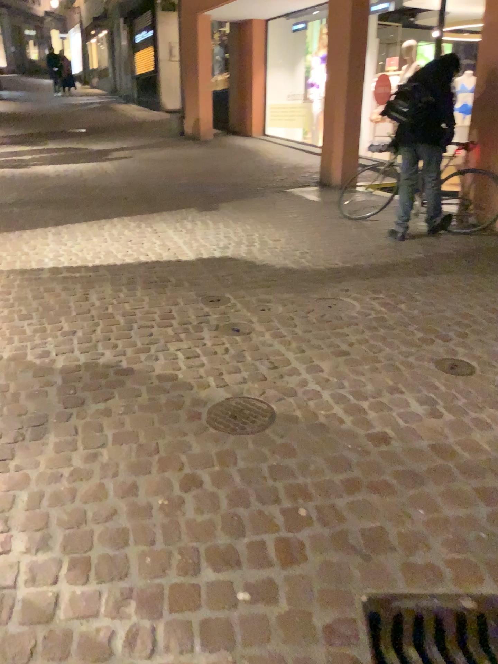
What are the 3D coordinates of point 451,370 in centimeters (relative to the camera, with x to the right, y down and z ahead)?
(99, 23, 269)

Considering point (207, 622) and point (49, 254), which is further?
point (49, 254)

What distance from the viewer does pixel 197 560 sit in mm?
1611

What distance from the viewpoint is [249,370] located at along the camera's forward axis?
2670mm

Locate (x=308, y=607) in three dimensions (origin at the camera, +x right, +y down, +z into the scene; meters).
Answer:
(0.16, 0.77, 1.49)

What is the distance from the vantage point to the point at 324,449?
212 centimetres

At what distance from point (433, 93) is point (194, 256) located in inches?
94.1

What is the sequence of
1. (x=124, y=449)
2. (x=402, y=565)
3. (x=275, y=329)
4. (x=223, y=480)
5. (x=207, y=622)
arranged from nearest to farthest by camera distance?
(x=207, y=622) < (x=402, y=565) < (x=223, y=480) < (x=124, y=449) < (x=275, y=329)

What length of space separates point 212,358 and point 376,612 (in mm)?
1499

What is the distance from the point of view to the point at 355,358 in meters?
2.81

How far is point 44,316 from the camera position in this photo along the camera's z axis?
321 cm

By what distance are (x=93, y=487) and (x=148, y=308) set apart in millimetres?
1631

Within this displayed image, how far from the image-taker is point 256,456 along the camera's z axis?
2.06 metres

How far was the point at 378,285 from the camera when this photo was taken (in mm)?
3855

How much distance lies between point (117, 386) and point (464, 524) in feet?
4.96

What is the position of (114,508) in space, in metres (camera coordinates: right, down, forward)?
(-0.43, 0.60, 1.79)

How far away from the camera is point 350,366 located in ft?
8.99

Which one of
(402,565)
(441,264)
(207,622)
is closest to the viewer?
(207,622)

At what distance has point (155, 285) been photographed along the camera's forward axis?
3.76 metres

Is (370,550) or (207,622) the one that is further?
(370,550)

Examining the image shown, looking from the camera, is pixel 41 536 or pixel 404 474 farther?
pixel 404 474

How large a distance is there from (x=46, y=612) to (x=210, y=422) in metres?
0.97

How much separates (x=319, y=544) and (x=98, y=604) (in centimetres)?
66
